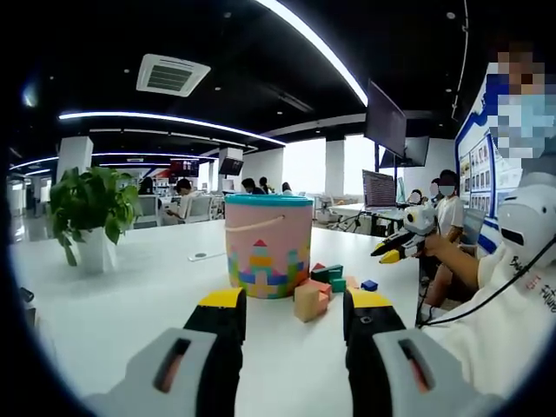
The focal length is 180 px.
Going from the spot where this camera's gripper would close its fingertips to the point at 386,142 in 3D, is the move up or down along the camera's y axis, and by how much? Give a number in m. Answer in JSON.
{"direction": "up", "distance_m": 0.477}

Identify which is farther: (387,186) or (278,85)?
(278,85)

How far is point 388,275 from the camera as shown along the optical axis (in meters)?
0.431

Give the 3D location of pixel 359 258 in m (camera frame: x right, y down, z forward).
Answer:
(0.234, 0.160, 0.575)

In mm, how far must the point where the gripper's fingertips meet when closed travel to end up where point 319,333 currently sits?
194

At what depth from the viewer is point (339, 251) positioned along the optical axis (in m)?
0.654

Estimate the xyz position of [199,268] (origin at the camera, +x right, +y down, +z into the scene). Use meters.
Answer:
(-0.254, 0.161, 0.447)

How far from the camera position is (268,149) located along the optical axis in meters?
6.162

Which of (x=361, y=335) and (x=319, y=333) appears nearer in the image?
(x=361, y=335)

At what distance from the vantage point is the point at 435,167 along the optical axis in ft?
10.597

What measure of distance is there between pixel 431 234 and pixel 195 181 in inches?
254.09

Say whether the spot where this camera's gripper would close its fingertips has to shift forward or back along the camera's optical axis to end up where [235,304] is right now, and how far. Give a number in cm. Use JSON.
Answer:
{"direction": "back", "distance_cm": 4.0}

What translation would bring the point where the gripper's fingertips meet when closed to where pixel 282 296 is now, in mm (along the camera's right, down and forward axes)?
(-13, 126, 223)

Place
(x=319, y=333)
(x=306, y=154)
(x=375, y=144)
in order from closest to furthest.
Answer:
(x=319, y=333), (x=375, y=144), (x=306, y=154)

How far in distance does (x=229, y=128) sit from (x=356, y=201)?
3.728m

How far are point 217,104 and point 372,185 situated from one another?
3801 mm

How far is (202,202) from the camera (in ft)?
8.176

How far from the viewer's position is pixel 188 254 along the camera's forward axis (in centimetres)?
53.4

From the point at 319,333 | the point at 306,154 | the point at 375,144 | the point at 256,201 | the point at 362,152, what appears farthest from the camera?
the point at 306,154

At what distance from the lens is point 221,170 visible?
10.854ft

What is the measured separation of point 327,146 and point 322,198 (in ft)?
5.376

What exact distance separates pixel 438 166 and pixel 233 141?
6.144m

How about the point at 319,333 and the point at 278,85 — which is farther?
the point at 278,85

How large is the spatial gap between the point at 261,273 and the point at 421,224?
1.274ft

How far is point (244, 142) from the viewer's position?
590.4 centimetres

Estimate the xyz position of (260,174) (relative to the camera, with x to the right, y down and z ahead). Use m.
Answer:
(-1.065, -1.315, 6.333)

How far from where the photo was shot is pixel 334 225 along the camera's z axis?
4415 mm
